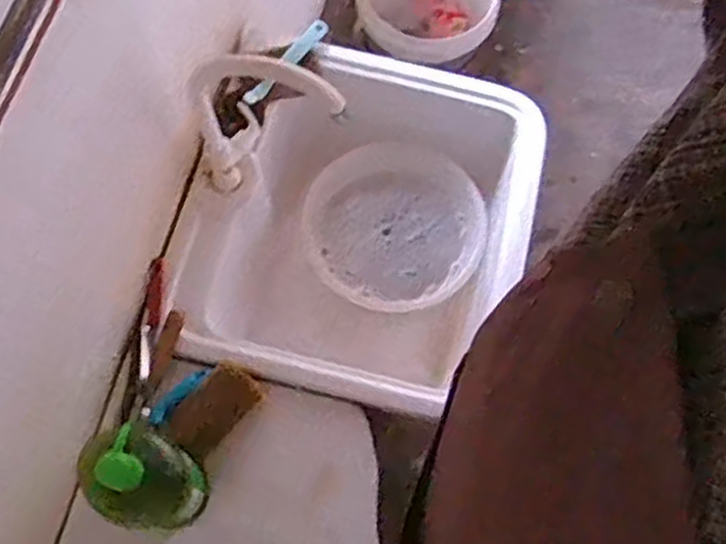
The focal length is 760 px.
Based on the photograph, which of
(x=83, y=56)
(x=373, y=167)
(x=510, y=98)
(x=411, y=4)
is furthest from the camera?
(x=411, y=4)

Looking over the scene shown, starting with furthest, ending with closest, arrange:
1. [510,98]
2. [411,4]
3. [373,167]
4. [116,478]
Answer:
1. [411,4]
2. [373,167]
3. [510,98]
4. [116,478]

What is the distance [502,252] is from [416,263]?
0.521 ft

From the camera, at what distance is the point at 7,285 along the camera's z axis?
940 mm

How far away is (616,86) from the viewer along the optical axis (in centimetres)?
204.8

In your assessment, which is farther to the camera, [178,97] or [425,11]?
[425,11]

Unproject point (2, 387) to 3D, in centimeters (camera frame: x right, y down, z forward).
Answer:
(-44.9, 14.3, 94.1)

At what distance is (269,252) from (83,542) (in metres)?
0.447

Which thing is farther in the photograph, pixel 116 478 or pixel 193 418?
pixel 193 418

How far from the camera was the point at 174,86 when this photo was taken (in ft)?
3.216

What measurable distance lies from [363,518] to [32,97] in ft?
2.138

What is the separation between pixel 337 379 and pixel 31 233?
0.426 metres

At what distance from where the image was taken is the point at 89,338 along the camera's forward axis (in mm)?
1001

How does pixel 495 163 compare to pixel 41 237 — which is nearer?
pixel 41 237

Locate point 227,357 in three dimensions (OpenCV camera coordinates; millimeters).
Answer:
(-172, 108, 959)

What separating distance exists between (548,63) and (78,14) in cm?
138.9

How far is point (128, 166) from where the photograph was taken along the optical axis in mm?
975

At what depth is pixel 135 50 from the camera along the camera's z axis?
942 mm

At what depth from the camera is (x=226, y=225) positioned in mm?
1052

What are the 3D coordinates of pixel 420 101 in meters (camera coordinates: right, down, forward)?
(0.088, -0.260, 1.154)

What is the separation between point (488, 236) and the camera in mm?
1108

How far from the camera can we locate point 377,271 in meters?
1.169

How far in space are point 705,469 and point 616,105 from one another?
1.942 metres
